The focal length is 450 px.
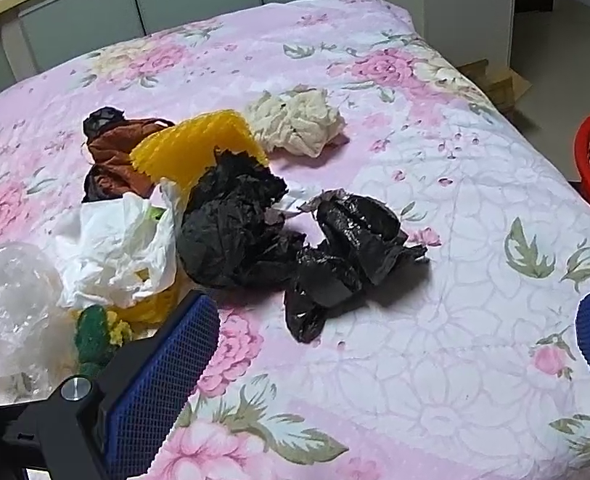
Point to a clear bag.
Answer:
[11,308]

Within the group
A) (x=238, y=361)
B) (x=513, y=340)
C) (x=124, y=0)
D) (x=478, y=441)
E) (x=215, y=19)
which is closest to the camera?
(x=478, y=441)

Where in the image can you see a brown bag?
[112,149]

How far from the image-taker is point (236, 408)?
8.33 inches

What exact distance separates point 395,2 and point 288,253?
1208 mm

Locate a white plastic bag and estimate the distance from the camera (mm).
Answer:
[120,243], 245 mm

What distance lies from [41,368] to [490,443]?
0.751ft

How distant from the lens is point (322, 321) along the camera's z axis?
0.767ft

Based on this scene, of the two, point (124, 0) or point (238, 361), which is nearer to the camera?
point (238, 361)

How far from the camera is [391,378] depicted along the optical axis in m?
0.206

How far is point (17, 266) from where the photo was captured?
8.46 inches

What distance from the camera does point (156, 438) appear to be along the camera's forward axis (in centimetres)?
8.6

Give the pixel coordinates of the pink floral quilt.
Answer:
(410, 388)

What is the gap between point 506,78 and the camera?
1140mm

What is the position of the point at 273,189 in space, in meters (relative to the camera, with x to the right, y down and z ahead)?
(-0.012, -0.029, 0.255)

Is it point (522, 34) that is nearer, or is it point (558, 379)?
point (558, 379)

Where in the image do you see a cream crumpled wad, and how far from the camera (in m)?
(297, 120), 0.314 m

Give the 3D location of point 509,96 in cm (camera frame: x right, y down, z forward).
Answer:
(60.4, -40.4, 112.4)

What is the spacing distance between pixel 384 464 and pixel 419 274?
0.358 feet

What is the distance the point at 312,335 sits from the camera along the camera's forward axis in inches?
9.06

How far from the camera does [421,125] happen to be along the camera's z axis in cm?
32.9

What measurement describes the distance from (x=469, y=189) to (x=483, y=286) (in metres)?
0.074
